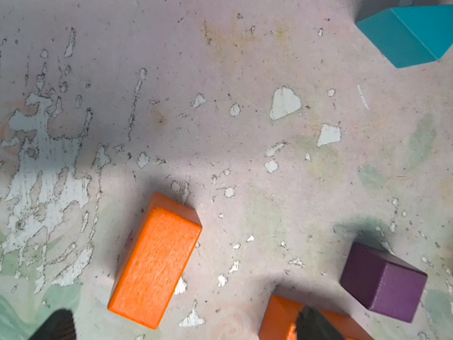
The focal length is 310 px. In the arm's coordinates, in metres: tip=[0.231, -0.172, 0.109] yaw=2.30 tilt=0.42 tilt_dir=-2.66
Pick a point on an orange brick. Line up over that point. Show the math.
Orange brick: pixel (156, 261)
Spot straight below the gripper: (173, 222)
Offset right in the picture ≈ -0.009 m
Offset up in the picture ≈ -0.019 m
Picture right, in the arm's axes = (cos(yaw), sin(yaw)) = (cos(2.30), sin(2.30)) = (-0.666, 0.746)
Picture up, in the arm's axes = (-sin(yaw), cos(yaw)) = (-0.746, -0.666)
Move = offset right * picture right + offset up * picture up = -0.009 * (-0.666, 0.746) + (-0.019) * (-0.746, -0.666) = (0.020, 0.006) m
Target = tip + move = (0.231, -0.172) + (0.020, 0.006) = (0.251, -0.166) m
Distance to move = sqrt(0.020^2 + 0.006^2) = 0.021 m
Lined up to begin with (within 0.02 m)? 0.021 >= 0.02, so no
